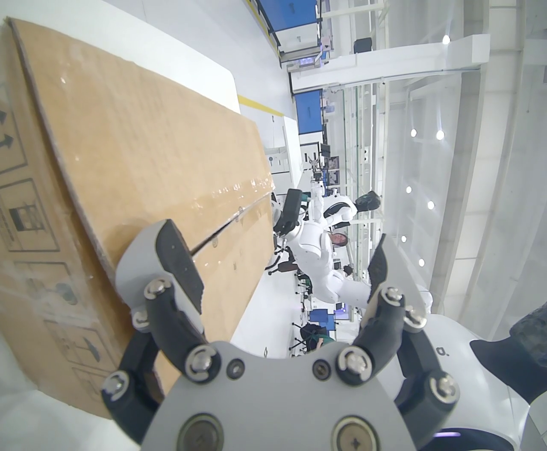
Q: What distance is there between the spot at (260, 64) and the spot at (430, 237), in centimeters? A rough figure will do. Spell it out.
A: seven hundred ninety-four centimetres
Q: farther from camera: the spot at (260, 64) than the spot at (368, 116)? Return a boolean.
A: false
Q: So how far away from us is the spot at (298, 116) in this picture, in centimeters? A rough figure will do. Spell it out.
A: seven hundred twenty-one centimetres
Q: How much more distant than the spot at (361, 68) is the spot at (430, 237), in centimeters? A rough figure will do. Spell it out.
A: one hundred fifty-seven centimetres
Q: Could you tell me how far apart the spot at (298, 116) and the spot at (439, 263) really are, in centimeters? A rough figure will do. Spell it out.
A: seven hundred fifty-four centimetres
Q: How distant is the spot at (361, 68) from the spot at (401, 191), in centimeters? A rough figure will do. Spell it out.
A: four hundred sixty-six centimetres
